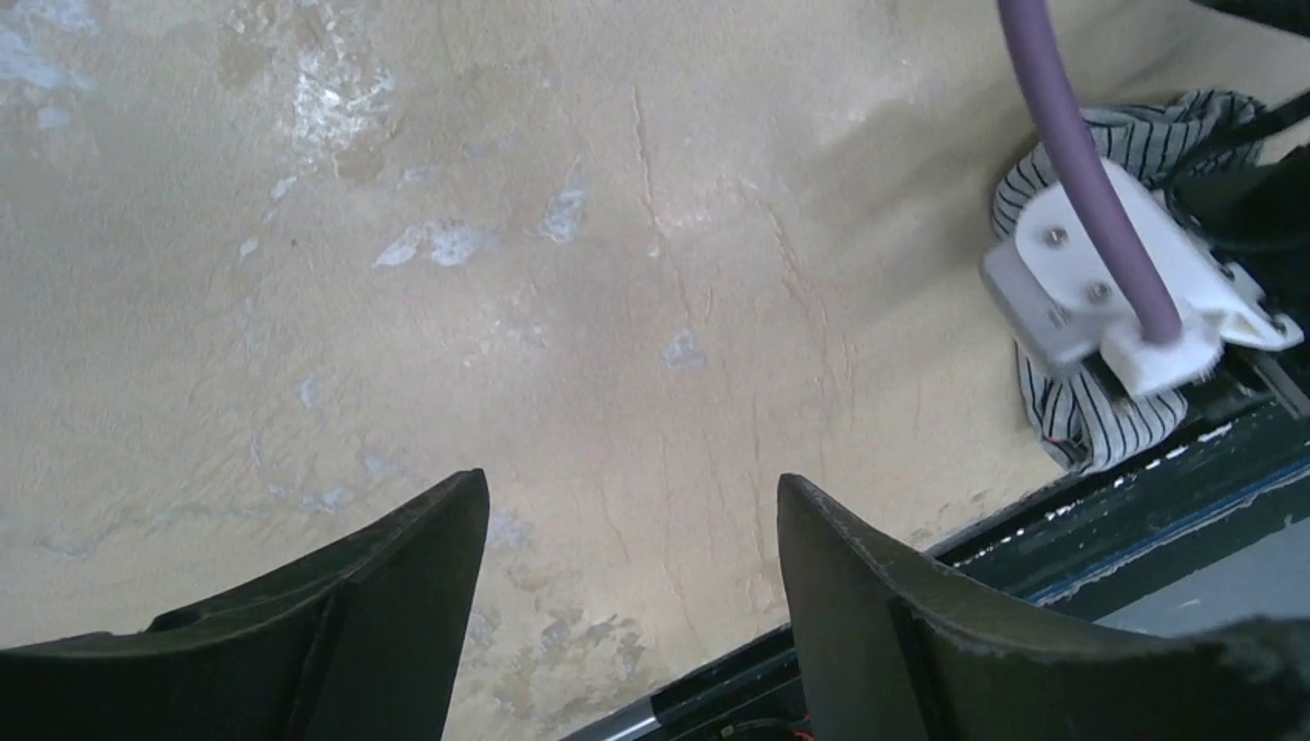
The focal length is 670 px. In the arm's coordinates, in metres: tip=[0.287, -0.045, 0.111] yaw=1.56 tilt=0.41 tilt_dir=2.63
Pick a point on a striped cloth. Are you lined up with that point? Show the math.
Striped cloth: at (1094, 428)
Where the gripper would land: (582, 309)
Gap right in the image ~ 0.212 m
Gap up in the image ~ -0.059 m
Image right, in the arm's axes = (cos(yaw), sin(yaw)) = (cos(1.56), sin(1.56)) = (0.011, 1.000)
Image up, in the arm's axes = (-sin(yaw), cos(yaw)) = (-1.000, 0.011)
Move = gap right * image right + gap up * image up = 0.212 * (0.011, 1.000) + (-0.059) * (-1.000, 0.011) = (0.061, 0.211) m
New position = tip + move = (0.287, -0.045) + (0.061, 0.211) = (0.348, 0.166) m
Length of the move = sqrt(0.061**2 + 0.211**2) = 0.220 m
Lined up (within 0.02 m)? 0.220 >= 0.02, so no
